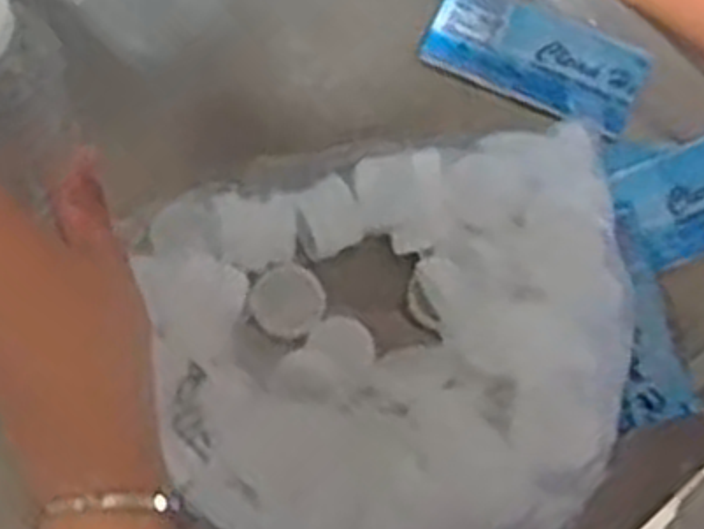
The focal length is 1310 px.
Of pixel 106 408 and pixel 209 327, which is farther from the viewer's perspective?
pixel 209 327

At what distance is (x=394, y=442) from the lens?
0.54m

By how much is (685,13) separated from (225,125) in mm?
239

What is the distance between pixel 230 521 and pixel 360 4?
0.25 metres

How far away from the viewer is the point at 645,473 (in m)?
0.57

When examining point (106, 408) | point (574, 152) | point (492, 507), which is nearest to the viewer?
point (106, 408)

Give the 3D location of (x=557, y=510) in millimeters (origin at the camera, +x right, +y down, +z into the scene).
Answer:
(80, 97, 535)

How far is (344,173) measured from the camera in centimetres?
57.3

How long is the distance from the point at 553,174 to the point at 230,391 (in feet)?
0.55

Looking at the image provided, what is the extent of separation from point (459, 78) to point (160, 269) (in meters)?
0.17

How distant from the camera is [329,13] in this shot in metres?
0.62

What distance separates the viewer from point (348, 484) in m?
0.53

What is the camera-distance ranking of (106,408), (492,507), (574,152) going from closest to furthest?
(106,408)
(492,507)
(574,152)

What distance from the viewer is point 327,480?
526 millimetres

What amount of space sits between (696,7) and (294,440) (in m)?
0.23

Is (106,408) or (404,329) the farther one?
(404,329)

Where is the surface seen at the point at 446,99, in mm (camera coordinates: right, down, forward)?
(43, -76, 613)

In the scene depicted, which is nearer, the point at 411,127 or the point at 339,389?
the point at 339,389

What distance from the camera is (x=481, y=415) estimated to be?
0.54m

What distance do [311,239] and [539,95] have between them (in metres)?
0.13

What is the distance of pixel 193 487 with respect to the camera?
533mm

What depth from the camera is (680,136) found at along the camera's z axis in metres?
0.62

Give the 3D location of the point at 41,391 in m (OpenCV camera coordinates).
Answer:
(-0.105, 0.043, 0.435)
